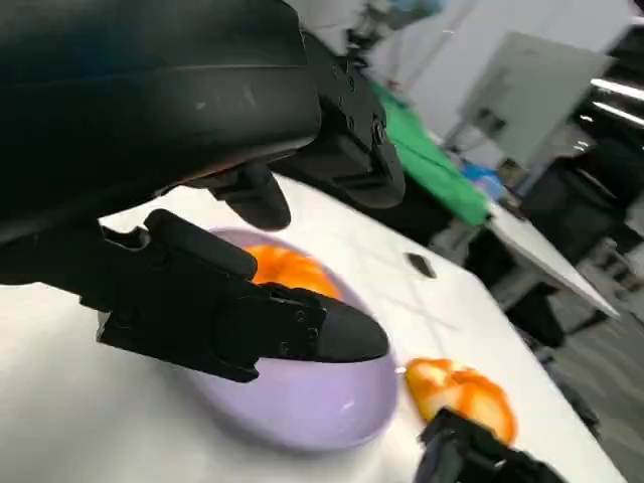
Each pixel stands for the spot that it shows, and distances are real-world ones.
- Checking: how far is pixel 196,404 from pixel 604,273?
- 5.59 m
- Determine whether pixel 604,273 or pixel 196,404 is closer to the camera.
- Pixel 196,404
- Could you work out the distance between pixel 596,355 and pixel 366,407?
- 3.74 m
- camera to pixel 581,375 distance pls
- 2.67 m
